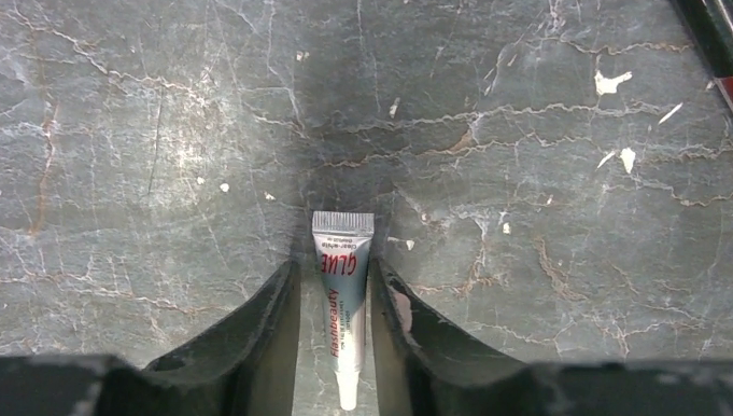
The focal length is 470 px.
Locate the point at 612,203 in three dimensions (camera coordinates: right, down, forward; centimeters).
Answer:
(7.9, -0.2, 15.3)

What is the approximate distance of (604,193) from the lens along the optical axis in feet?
0.498

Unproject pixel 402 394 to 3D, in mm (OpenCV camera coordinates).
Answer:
(6, 31, 77)

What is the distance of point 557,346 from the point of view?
6.67 inches

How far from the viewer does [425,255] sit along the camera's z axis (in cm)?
15.3

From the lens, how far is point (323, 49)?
0.427 ft

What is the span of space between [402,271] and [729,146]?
0.357ft

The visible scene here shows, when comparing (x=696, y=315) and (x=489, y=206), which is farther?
(x=696, y=315)

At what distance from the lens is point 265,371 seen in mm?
78

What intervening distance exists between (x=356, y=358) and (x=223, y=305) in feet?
0.156

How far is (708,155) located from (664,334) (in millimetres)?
65

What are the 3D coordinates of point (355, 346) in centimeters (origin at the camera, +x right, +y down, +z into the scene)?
(-0.4, 4.5, 15.0)

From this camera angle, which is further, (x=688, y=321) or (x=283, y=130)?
(x=688, y=321)

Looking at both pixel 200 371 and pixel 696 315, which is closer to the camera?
pixel 200 371

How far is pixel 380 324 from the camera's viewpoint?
0.112 metres

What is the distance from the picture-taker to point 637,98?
14.3cm

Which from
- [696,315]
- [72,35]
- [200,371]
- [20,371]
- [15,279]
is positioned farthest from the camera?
[696,315]

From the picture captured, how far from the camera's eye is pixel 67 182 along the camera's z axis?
135mm

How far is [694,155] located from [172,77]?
16.0 centimetres

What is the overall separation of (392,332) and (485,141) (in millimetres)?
75

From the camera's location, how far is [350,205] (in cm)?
14.5

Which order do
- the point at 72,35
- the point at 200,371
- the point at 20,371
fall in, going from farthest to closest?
the point at 72,35 > the point at 200,371 > the point at 20,371

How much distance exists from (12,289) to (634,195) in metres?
0.204
